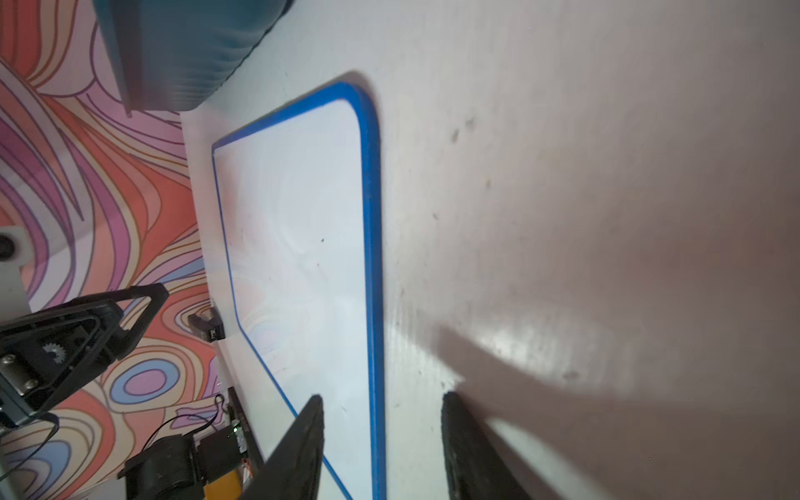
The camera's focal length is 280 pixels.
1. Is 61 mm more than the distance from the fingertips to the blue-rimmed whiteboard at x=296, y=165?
no
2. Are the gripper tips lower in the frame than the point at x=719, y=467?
no
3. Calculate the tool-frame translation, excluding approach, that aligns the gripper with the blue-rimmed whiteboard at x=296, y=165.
left 52 mm, then up 58 mm
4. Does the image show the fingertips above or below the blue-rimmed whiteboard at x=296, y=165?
below
